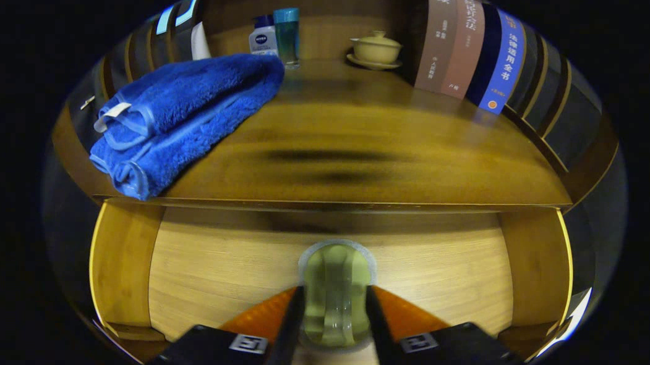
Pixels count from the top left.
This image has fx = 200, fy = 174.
* **camera depth of the wooden table seen at (x=357, y=160):** 12.0 cm.
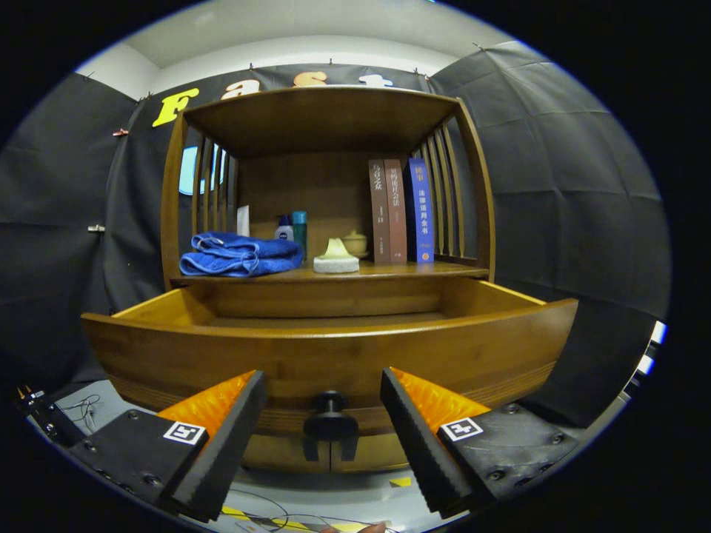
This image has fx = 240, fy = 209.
* **camera depth of the spot at (x=367, y=190):** 67.7 cm.
